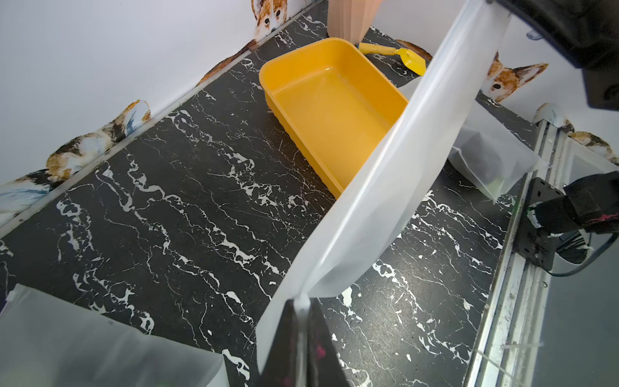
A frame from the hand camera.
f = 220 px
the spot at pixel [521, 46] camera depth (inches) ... 20
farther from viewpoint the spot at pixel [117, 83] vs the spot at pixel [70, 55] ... spot at pixel [117, 83]
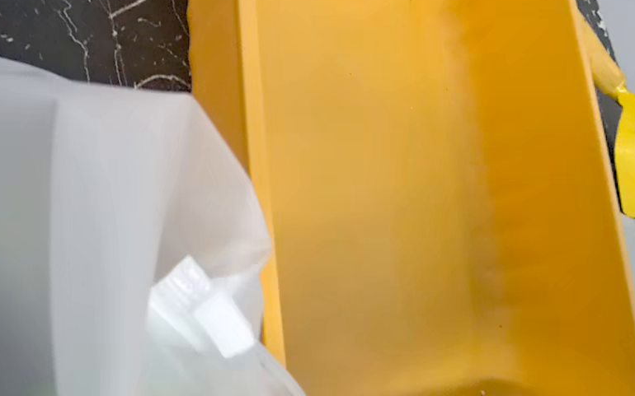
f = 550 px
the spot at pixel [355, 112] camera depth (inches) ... 14
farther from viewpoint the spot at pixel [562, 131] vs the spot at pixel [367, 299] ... spot at pixel [562, 131]
